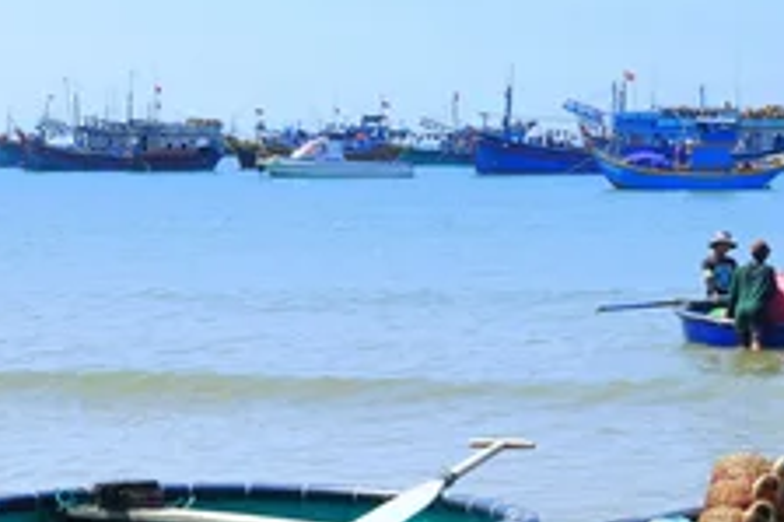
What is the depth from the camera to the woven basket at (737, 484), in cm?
793.0
